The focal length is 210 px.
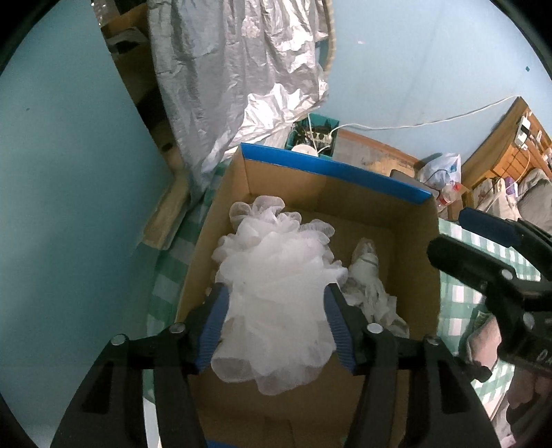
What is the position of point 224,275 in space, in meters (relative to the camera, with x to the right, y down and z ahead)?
(-0.038, 0.034, 0.158)

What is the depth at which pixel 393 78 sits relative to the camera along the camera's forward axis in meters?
0.74

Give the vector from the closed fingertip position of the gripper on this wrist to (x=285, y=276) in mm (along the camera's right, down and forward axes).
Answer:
(9, 0, 28)

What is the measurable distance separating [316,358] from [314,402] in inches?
4.86

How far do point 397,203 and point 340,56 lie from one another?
1.01 meters

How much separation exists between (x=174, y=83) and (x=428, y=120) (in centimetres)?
131.7

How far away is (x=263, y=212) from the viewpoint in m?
0.19

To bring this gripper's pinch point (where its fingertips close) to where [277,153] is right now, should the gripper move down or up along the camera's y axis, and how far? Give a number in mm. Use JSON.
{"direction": "up", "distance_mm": 113}

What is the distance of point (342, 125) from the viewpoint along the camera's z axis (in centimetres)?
118.0

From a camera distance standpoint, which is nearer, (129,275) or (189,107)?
(189,107)

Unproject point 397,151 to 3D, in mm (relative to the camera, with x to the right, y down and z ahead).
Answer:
(832, -536, 1177)

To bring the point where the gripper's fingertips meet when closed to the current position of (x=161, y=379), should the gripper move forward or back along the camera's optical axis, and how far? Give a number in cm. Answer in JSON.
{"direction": "back", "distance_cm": 8.3}

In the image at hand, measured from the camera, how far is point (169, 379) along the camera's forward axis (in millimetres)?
48

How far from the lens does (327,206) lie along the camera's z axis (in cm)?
27.1

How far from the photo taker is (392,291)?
23.8cm

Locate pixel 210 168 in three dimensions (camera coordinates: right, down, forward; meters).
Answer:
(-0.093, -0.092, 0.288)

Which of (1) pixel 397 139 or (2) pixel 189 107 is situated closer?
(2) pixel 189 107

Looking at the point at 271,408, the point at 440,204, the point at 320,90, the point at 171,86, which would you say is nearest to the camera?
the point at 171,86

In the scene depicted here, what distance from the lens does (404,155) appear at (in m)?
1.18

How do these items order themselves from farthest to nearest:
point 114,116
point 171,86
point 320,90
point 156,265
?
point 320,90 → point 156,265 → point 171,86 → point 114,116

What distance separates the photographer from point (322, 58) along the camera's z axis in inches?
30.45

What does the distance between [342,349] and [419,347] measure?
3.4cm

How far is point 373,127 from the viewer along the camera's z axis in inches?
43.26

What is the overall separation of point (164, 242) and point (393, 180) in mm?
280

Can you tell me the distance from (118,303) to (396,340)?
11.64 inches

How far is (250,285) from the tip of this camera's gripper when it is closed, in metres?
0.03

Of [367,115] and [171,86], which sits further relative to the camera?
[367,115]
